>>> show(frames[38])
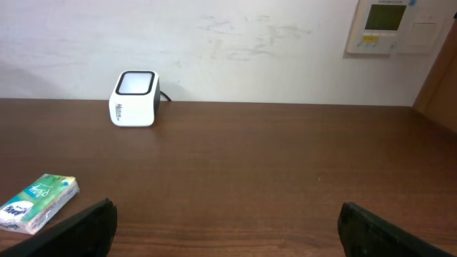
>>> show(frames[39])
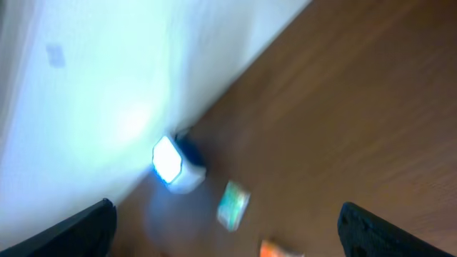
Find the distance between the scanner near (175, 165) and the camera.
0.551 meters

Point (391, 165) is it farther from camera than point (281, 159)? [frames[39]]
no

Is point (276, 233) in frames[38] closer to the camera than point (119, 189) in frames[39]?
yes

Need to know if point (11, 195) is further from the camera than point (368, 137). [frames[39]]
yes

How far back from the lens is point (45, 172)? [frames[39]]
0.565 meters

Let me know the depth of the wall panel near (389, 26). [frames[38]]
0.532 meters

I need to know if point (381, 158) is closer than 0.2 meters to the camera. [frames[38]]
no

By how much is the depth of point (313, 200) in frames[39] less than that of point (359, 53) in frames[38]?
0.175 meters

